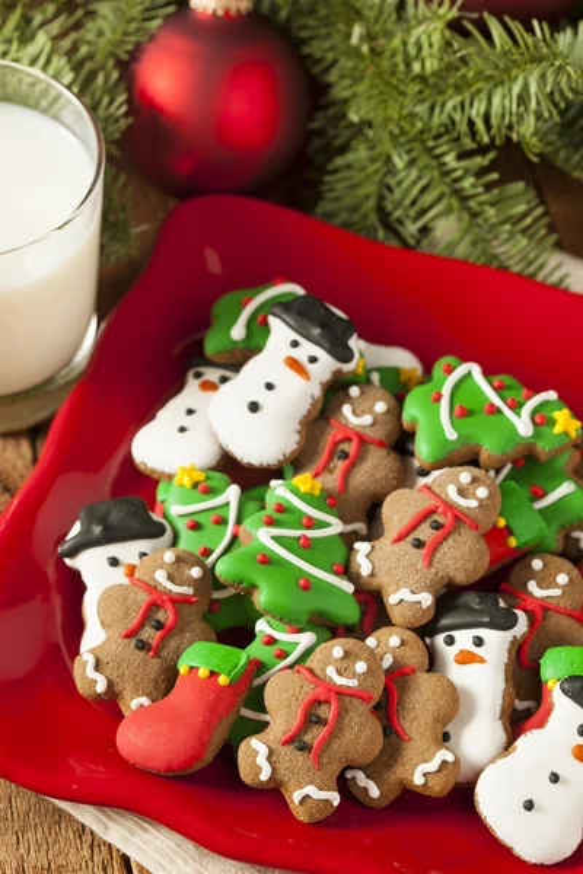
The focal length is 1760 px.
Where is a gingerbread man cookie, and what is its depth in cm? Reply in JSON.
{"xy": [317, 727], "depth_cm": 54.1}
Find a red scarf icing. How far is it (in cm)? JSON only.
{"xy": [317, 698], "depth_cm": 54.3}
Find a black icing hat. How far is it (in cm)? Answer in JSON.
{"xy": [112, 525], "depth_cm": 58.0}
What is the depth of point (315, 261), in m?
0.652
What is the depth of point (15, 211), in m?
0.593
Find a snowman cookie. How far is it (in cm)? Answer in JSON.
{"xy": [477, 673], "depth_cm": 55.8}
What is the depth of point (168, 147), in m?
0.656
